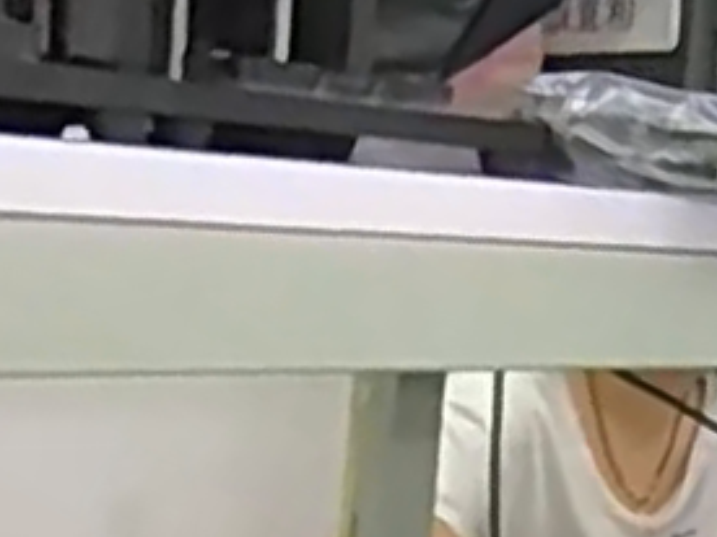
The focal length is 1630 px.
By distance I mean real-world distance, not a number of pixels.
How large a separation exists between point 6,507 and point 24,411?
13.6cm

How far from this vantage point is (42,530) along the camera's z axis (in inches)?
84.13

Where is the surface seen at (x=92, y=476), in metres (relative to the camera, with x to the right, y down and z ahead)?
(-0.334, 0.267, 2.150)

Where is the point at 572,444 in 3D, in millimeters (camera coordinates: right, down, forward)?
(192, 158, 1450)

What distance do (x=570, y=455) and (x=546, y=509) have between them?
5.5 centimetres

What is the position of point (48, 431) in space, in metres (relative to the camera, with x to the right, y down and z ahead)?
(-0.376, 0.204, 2.090)

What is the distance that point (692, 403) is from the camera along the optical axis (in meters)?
1.594

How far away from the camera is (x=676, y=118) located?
520 mm

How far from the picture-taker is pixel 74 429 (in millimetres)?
2107

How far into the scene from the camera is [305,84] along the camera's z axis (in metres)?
0.525

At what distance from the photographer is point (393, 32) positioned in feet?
2.202

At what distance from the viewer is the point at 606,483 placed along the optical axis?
60.25 inches

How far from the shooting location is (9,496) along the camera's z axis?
2.091 metres

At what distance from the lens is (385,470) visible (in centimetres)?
101.5
